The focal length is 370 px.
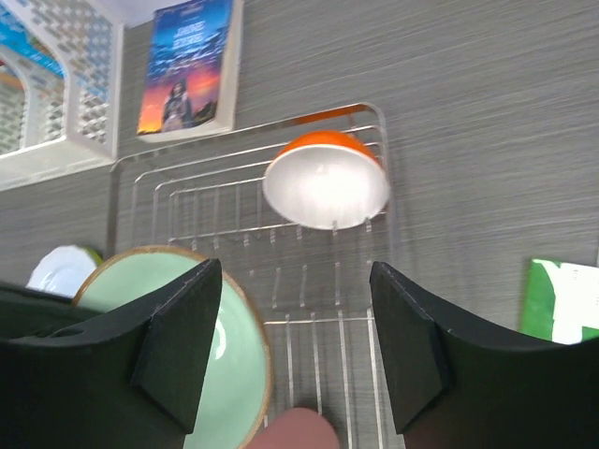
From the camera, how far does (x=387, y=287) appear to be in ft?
0.387

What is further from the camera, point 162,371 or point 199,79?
point 199,79

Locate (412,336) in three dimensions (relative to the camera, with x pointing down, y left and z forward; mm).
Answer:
(28, -28, 92)

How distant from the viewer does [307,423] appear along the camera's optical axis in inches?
13.64

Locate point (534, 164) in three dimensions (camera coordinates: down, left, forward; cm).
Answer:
(-6.1, -23.7, 36.8)

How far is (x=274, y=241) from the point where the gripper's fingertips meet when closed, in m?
0.301

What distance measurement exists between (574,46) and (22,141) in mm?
698

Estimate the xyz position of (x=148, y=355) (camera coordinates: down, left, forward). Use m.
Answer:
(0.028, 0.033, 0.078)

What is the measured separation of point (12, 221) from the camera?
622mm

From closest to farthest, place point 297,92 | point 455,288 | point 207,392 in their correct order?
point 207,392 < point 455,288 < point 297,92

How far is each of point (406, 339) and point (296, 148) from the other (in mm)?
236

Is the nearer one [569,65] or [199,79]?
[569,65]

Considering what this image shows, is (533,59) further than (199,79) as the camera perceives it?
No

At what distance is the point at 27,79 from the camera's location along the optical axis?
0.526 meters

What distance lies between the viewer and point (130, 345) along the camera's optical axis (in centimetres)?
7.0

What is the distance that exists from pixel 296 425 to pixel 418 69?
15.97 inches

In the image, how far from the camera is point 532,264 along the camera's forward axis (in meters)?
0.340

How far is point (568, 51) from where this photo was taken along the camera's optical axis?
1.233 feet

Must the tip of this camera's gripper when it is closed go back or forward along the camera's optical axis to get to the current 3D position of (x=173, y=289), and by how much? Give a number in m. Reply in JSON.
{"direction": "back", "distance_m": 0.044}

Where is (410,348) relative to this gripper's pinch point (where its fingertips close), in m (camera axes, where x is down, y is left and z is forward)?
(0.014, -0.031, -0.055)

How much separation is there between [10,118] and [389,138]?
58.4 cm

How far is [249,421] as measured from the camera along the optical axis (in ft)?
0.593

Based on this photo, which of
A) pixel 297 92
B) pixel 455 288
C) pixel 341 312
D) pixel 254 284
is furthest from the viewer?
pixel 297 92

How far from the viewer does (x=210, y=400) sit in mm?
200

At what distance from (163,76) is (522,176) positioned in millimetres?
485

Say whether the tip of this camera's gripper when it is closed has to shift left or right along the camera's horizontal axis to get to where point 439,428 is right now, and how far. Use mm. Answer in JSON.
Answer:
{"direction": "right", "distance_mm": 33}

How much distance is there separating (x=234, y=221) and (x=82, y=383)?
423mm
